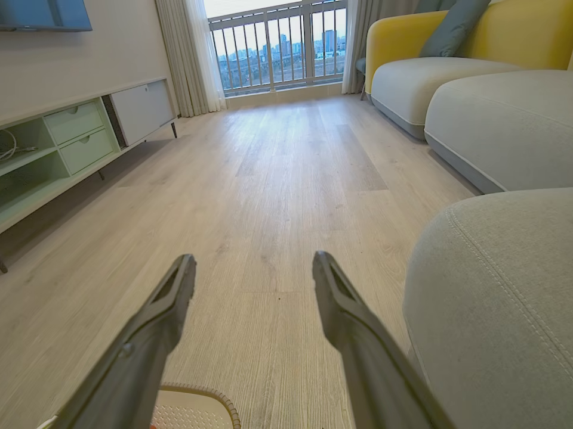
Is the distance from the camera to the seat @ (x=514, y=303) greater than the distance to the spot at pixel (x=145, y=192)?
no
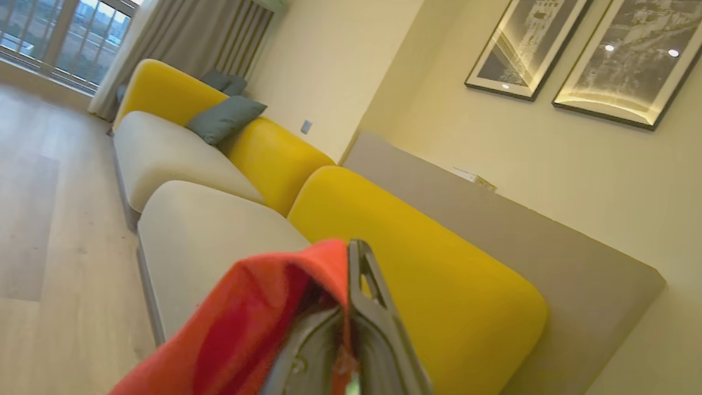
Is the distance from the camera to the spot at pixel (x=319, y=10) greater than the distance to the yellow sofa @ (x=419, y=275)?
yes
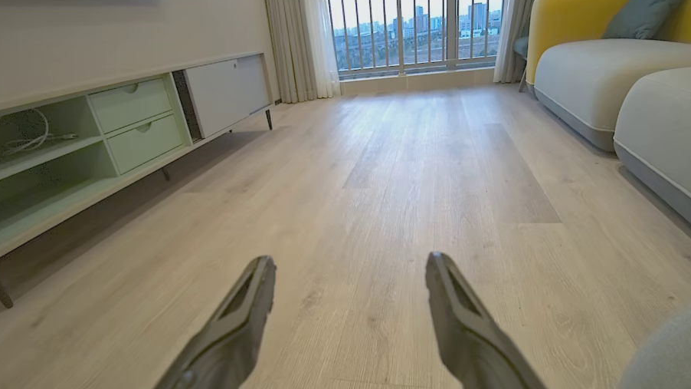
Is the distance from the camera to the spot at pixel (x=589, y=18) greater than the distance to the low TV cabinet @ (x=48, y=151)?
yes
